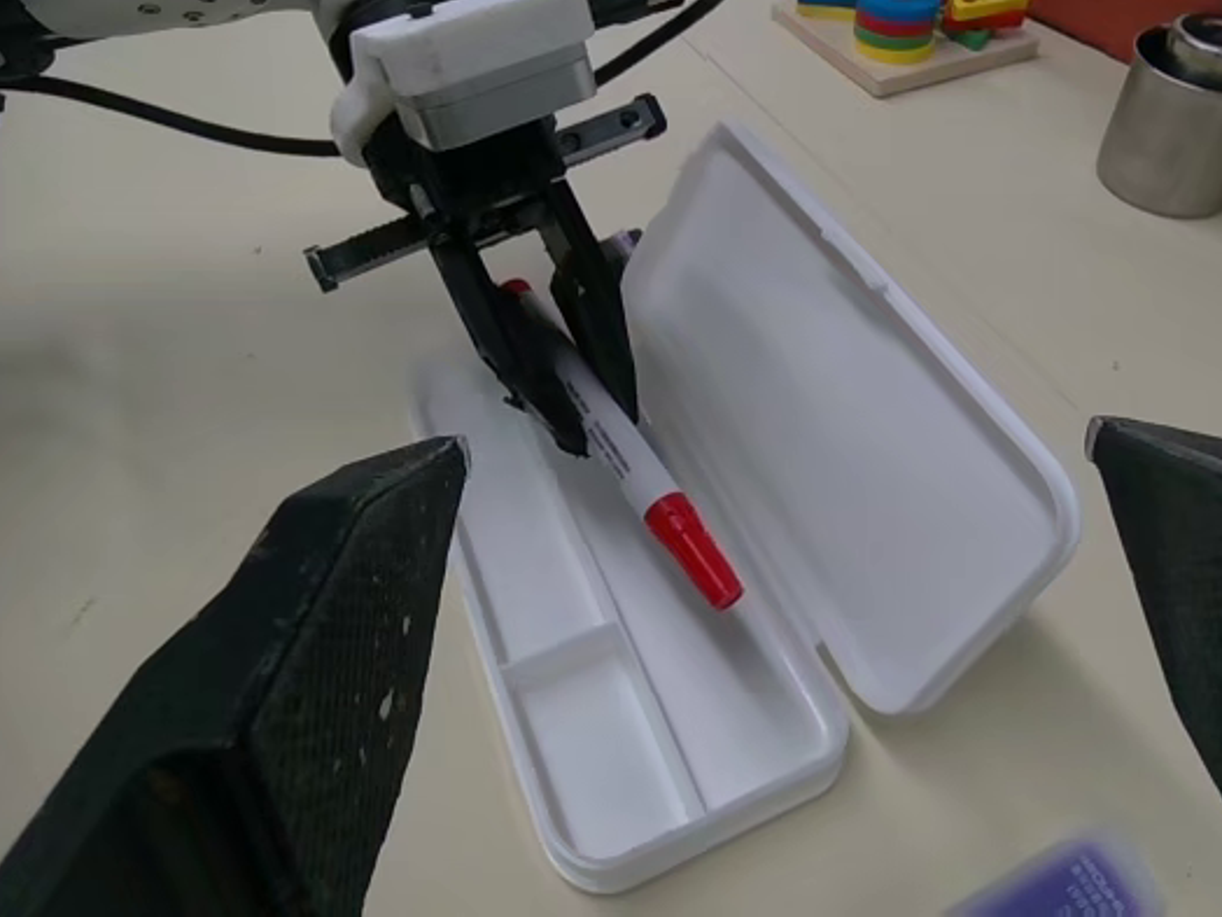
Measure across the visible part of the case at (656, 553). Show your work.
Physical size ≈ 16.2 cm
Opposite edges: (492, 688), (932, 328)
Size in pixels = sqrt((932 - 492)^2 + (688 - 328)^2) = 569 px
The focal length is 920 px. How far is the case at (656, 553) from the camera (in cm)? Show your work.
Depth = focal length * physical size / size in pixels = 920 * 16.2 / 569 = 26.2 cm
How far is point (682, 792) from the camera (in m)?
0.25
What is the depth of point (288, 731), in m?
0.06
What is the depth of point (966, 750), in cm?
26.1
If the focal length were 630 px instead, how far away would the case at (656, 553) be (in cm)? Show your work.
Depth = focal length * physical size / size in pixels = 630 * 16.2 / 569 = 17.9 cm
